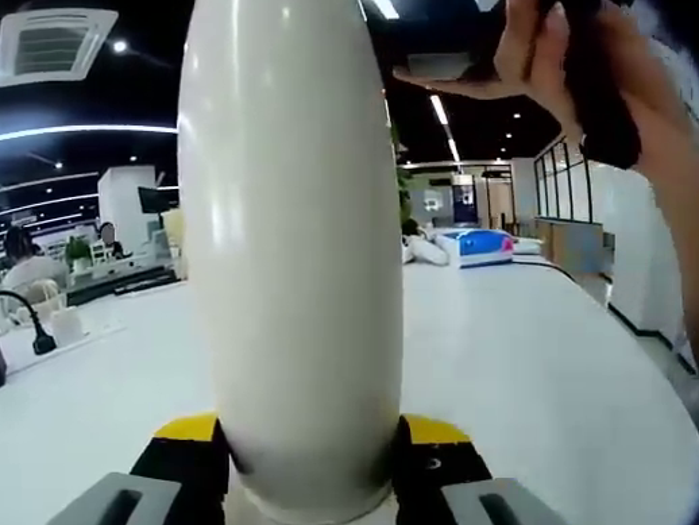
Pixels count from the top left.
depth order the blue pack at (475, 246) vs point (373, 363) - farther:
The blue pack at (475, 246)
